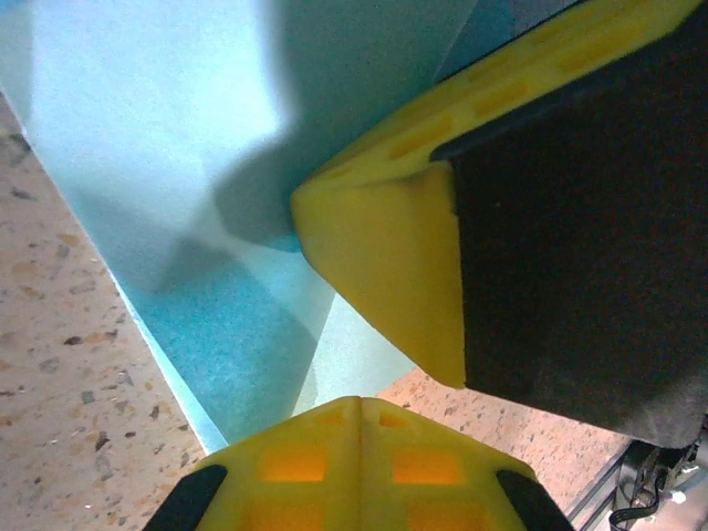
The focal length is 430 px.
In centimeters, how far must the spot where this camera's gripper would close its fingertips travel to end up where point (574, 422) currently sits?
15.1

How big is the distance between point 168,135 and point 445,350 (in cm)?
5.2

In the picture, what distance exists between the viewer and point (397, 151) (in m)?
0.062

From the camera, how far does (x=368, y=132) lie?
0.083m

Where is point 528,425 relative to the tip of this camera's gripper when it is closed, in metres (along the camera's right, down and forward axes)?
(0.068, 0.029, 0.077)

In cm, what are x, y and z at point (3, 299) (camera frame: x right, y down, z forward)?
(-4.8, 0.5, 5.9)

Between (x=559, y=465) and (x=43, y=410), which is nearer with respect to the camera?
(x=43, y=410)

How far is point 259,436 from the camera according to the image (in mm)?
73

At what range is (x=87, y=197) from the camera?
0.199ft

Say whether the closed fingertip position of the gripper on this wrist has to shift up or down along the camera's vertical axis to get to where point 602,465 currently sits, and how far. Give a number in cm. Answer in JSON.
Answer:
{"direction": "down", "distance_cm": 8.0}

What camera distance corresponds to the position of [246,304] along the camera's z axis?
0.080m

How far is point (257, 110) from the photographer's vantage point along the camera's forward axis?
0.071m

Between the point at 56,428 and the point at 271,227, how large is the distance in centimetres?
4.7

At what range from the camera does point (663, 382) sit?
0.053 metres

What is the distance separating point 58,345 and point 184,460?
3.4cm

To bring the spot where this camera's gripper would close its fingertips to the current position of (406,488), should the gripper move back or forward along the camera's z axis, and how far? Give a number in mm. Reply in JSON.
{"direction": "back", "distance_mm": 34}

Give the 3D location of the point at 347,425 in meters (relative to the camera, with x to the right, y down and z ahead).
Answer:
(-0.001, 0.029, 0.077)

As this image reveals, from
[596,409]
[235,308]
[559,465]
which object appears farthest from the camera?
[559,465]

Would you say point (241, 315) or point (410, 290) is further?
point (241, 315)

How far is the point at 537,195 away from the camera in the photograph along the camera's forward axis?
0.148ft

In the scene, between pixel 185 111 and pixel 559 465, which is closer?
pixel 185 111

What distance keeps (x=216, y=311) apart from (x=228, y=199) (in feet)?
0.066

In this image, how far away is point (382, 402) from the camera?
0.087m

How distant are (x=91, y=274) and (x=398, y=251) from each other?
0.046 m

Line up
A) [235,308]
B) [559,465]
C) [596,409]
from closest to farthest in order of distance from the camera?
1. [596,409]
2. [235,308]
3. [559,465]

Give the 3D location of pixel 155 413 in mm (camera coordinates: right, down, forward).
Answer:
(-36, 27, 77)

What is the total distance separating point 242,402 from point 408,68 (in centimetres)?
7.6
